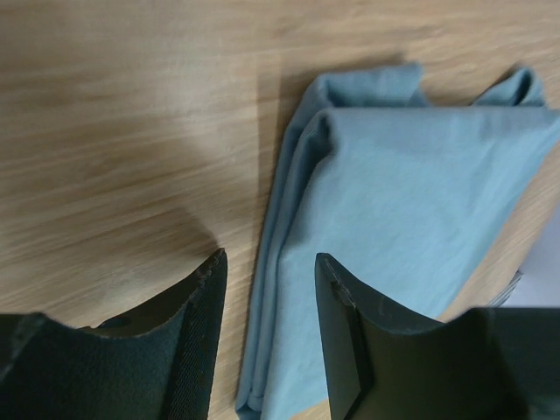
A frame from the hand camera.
Operator: How far past the fingertips, in the pointing direction, is the blue cloth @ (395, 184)?
1: 1.2 in
2: 2.4 in
Robot: 1
Operator: Exercise: find the lateral displacement from the fingertips to the blue cloth.
1: right by 2.3 in
2: left by 2.3 in
Robot: 1
